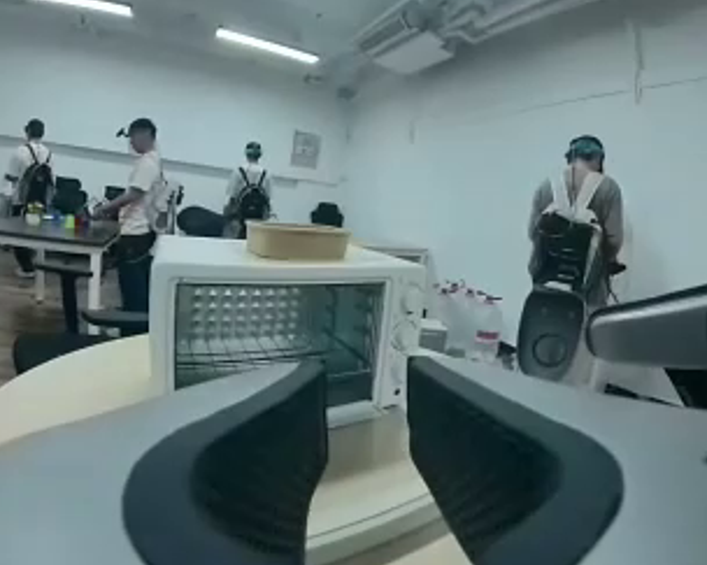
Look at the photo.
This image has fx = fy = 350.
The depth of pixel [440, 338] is 2.56 m.
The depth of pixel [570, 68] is 2.16 m.
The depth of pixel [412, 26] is 2.64 m.
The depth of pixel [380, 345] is 0.59 m.
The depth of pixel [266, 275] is 0.46 m.
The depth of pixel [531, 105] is 2.52 m.
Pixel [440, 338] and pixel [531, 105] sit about 2.06 m from each other.
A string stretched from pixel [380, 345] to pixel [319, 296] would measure 0.22 m.
